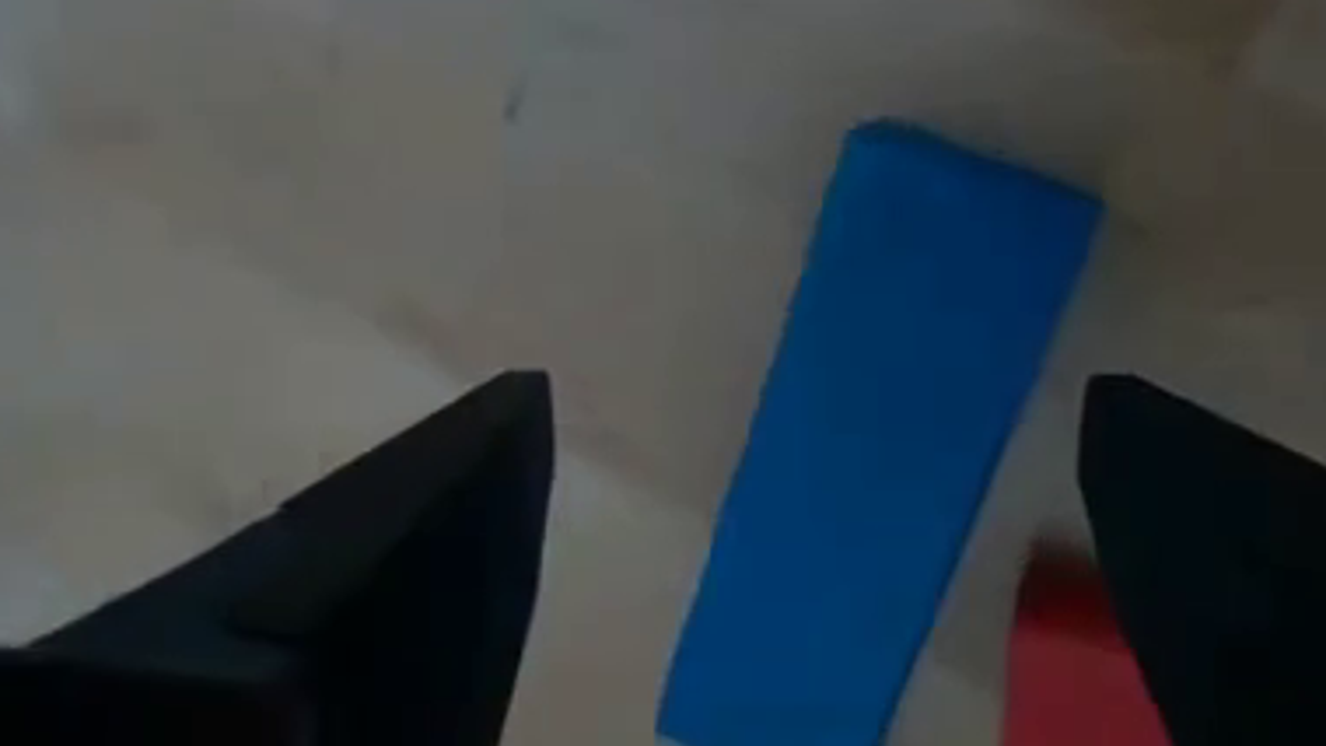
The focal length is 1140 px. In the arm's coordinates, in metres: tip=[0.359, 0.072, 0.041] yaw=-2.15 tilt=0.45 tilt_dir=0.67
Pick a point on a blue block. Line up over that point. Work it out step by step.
Blue block: at (883, 457)
Where the gripper would land: (901, 332)
Offset right in the image ≈ -0.002 m
Offset up in the image ≈ -0.016 m
Image right, in the arm's axes = (cos(yaw), sin(yaw)) = (cos(-2.15), sin(-2.15)) = (-0.547, -0.837)
Image up, in the arm's axes = (-sin(yaw), cos(yaw)) = (0.837, -0.547)
Move = offset right × image right + offset up × image up = -0.002 × (-0.547, -0.837) + (-0.016) × (0.837, -0.547) = (-0.012, 0.010) m
Target = tip + move = (0.359, 0.072) + (-0.012, 0.010) = (0.347, 0.082) m
Distance to move = √((-0.012)² + 0.010²) = 0.016 m
Lined up already (within 0.02 m)? 0.016 < 0.02, so yes
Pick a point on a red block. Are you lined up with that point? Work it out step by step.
Red block: at (1096, 705)
Where the gripper would land: (901, 332)
Offset right in the image ≈ 0.024 m
Offset up in the image ≈ -0.043 m
Image right, in the arm's axes = (cos(yaw), sin(yaw)) = (cos(-2.15), sin(-2.15)) = (-0.547, -0.837)
Image up, in the arm's axes = (-sin(yaw), cos(yaw)) = (0.837, -0.547)
Move = offset right × image right + offset up × image up = 0.024 × (-0.547, -0.837) + (-0.043) × (0.837, -0.547) = (-0.049, 0.003) m
Target = tip + move = (0.359, 0.072) + (-0.049, 0.003) = (0.310, 0.075) m
Distance to move = √((-0.049)² + 0.003²) = 0.049 m
Lined up (within 0.02 m)? 0.049 ≥ 0.02, so no
